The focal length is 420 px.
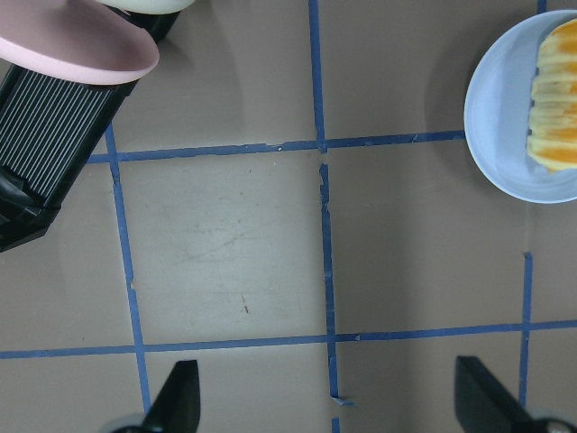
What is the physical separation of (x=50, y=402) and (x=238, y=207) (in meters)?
0.361

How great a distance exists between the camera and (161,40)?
0.454 metres

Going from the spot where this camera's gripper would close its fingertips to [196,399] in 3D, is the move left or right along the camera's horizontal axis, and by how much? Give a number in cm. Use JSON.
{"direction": "left", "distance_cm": 4.5}

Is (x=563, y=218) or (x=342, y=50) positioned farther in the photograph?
(x=563, y=218)

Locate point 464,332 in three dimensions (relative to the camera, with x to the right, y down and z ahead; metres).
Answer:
(0.216, 0.142, 0.520)

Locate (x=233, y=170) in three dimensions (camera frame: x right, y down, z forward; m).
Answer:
(-0.066, -0.056, 0.483)

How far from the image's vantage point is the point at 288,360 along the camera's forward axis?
0.530 meters

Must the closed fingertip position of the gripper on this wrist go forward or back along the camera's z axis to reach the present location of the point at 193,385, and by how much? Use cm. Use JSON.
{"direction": "back", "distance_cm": 2.2}

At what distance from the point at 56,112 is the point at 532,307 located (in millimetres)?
600

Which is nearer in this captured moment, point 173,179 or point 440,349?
point 173,179

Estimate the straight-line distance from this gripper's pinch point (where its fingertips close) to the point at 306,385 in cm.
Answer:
40.8

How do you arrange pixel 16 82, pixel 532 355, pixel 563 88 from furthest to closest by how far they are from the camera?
1. pixel 532 355
2. pixel 16 82
3. pixel 563 88

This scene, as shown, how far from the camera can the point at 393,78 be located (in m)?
0.463

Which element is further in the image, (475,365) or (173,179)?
(173,179)

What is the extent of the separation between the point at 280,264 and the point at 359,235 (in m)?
0.100

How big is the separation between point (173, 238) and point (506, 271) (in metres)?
0.403

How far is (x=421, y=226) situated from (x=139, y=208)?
334 millimetres

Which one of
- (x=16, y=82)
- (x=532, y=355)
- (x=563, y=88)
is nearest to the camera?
(x=563, y=88)

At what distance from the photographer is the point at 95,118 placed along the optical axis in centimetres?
45.6

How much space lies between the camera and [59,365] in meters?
0.533

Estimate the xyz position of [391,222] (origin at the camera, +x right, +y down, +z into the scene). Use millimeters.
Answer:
(119, 5, 494)

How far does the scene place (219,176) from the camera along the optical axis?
48.5cm

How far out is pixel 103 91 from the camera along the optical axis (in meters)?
0.449

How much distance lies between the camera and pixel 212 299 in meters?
0.515

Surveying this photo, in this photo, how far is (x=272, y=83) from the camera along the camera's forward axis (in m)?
0.464

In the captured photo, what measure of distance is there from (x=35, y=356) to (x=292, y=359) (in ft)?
1.074

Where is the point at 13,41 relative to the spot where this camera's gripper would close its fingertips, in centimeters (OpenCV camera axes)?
(-20.4, -18.0, 12.8)
